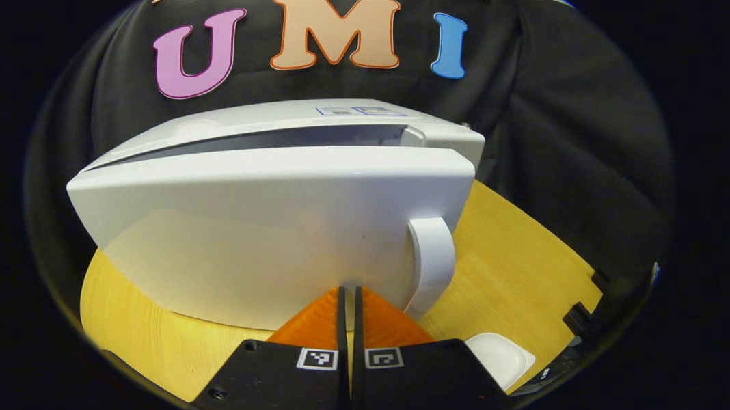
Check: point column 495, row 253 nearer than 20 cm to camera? Nope.
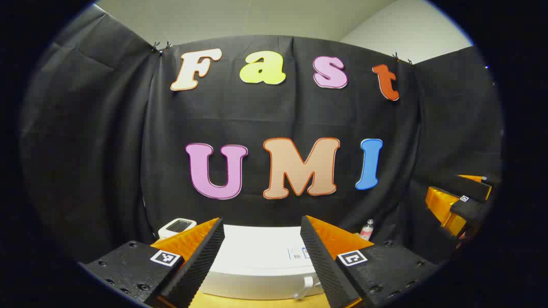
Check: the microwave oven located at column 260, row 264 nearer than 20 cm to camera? Nope.
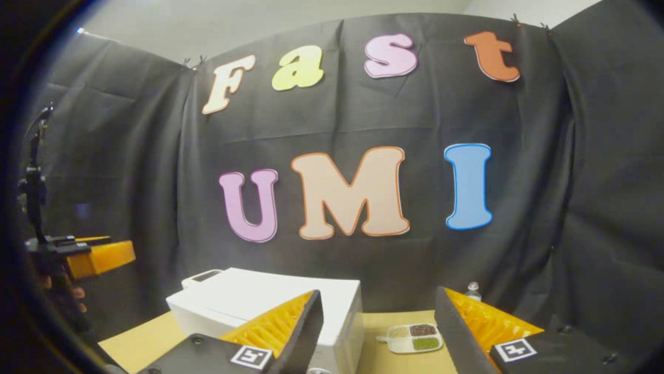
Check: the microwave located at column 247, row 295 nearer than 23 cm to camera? Nope.
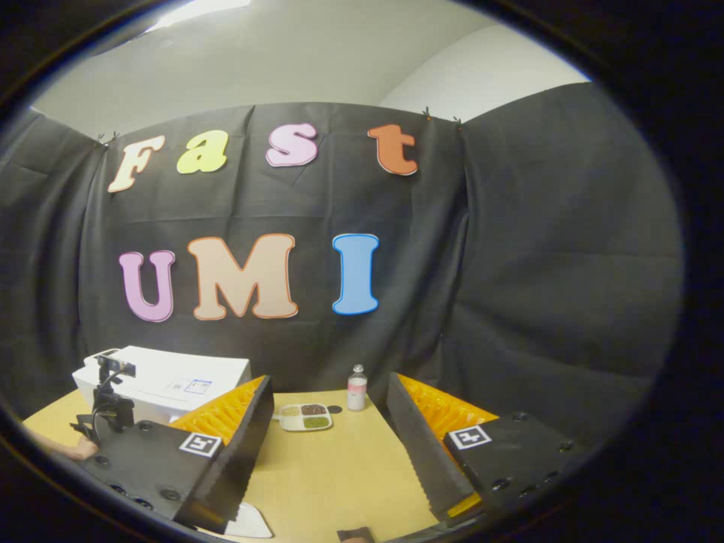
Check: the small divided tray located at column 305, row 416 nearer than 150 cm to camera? Yep.
